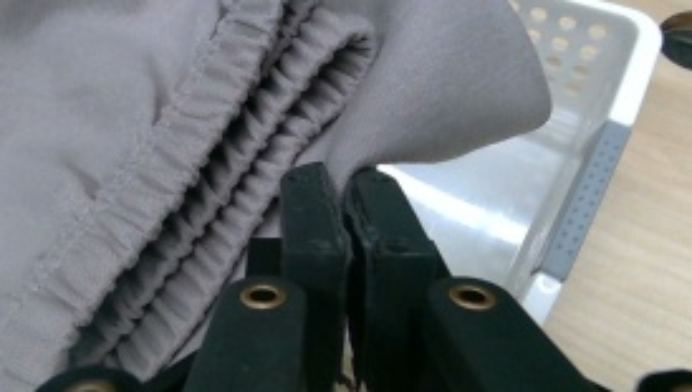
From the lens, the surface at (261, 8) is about 130 mm away.
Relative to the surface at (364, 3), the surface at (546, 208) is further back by 163 mm.
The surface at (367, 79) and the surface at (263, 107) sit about 27 mm from each other.
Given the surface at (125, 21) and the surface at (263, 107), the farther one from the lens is the surface at (125, 21).
